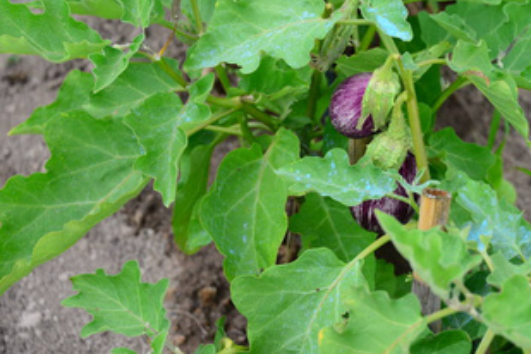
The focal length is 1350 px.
Prompt: Teleop here, how wide is the lobed leaf at column 122, row 305 so I can set the jaws? Roughly is fine.
Response: 6 centimetres.

Prompt: Checking: how far is the green stem at column 409, row 109 from my camera right now? Roughly is fine.
Response: 115 centimetres.

Prompt: From the small purple eggplant at column 387, row 201, how far is the lobed leaf at column 122, row 305? Roughly is fine.
Response: 25 centimetres.

Prompt: Tell me the distance from the viewpoint to the lobed leaf at column 122, row 305. Roughly is fine.
Response: 116 centimetres.

